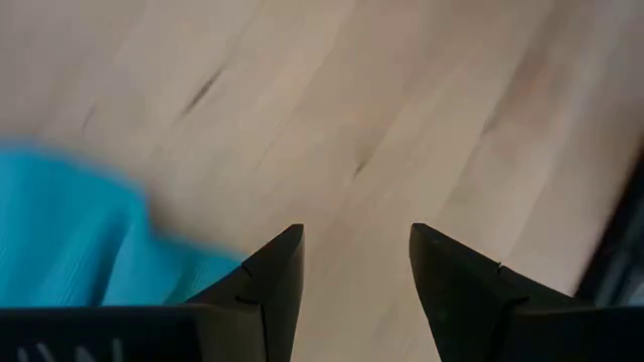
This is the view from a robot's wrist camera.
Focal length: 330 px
Q: Let me check the distance from point (16, 250) to the pale wooden tabletop @ (404, 111). Round it.
A: 19 centimeters
Q: How far does the camera sit from the pale wooden tabletop @ (404, 111)? Round it.
A: 18 centimeters
Q: how far away is point (254, 67) from the camera in this shot
Round it.
A: 17 centimeters
Q: Can you see whether the dark strip @ (627, 250) or the teal-blue microfiber towel @ (82, 241) is farther from the camera?
A: the dark strip
